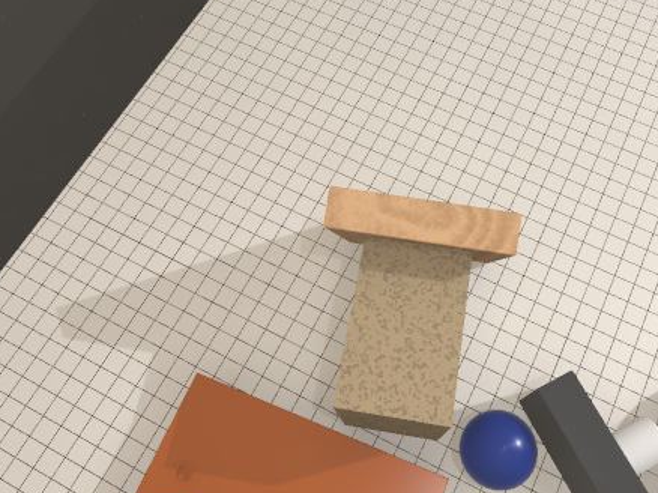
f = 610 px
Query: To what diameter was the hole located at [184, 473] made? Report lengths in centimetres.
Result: 0.9 cm
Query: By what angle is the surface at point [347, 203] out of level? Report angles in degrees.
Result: 19 deg
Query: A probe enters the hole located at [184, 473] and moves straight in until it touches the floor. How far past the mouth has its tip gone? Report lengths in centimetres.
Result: 0.4 cm
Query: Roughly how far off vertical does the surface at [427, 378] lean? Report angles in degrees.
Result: 90 deg
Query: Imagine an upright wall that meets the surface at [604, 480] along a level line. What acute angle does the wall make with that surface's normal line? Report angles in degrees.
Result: 1 deg
